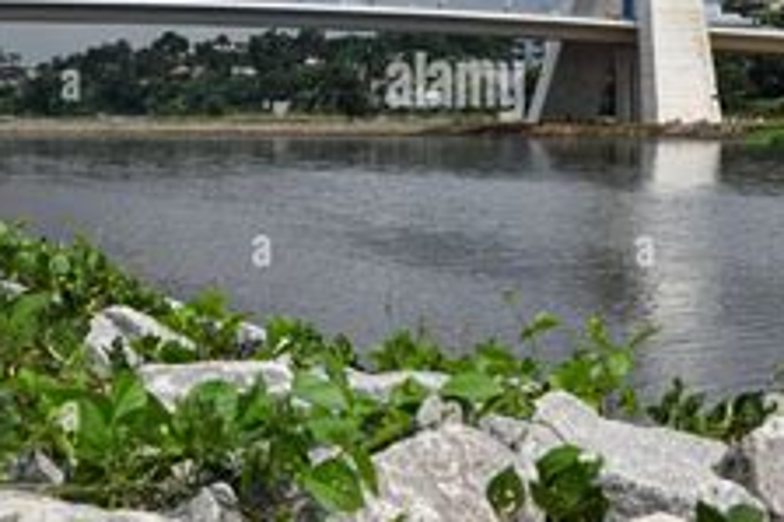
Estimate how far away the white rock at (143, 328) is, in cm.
556.2
